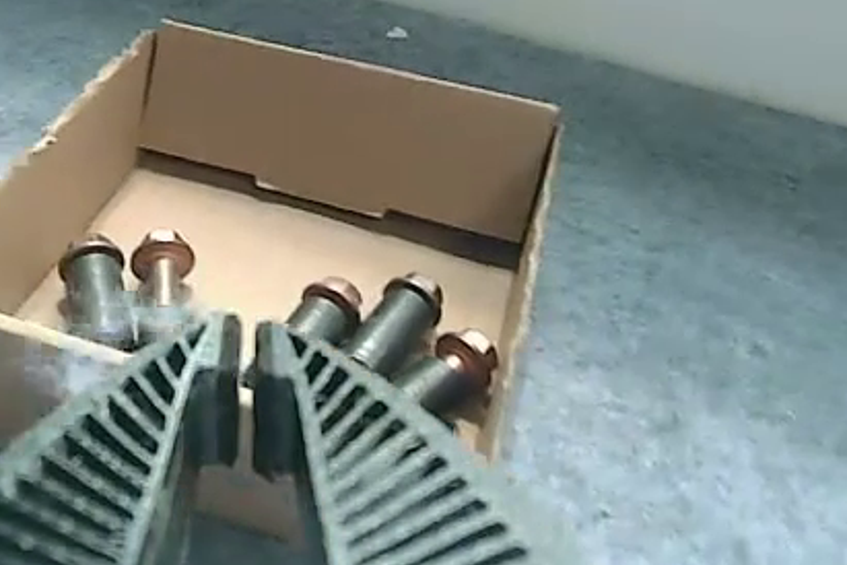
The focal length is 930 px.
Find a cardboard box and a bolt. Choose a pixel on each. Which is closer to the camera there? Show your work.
Cardboard box: at (303, 168), depth: about 34.2 cm
Bolt: at (404, 314), depth: about 28.3 cm
Depths: 28.3 < 34.2
Answer: bolt
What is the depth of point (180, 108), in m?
0.35
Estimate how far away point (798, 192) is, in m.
0.38
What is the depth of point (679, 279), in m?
0.33
